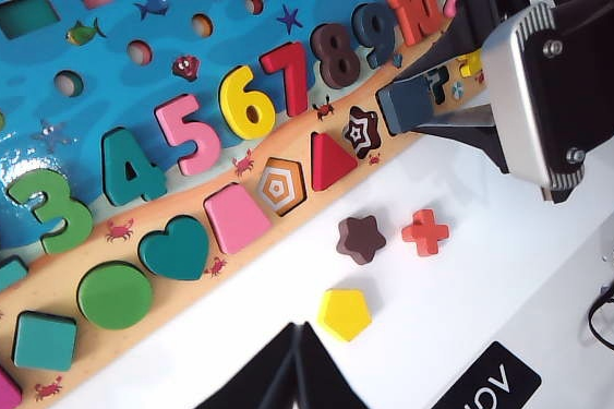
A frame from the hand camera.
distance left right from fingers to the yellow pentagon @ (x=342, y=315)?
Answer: right: 11 millimeters
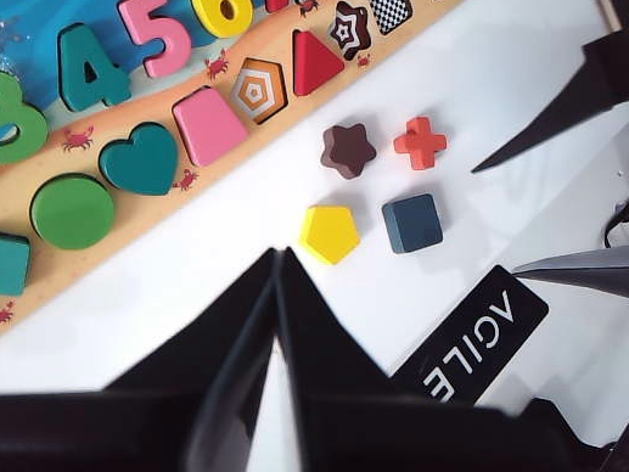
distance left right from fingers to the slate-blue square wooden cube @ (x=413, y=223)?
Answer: right: 64 millimeters
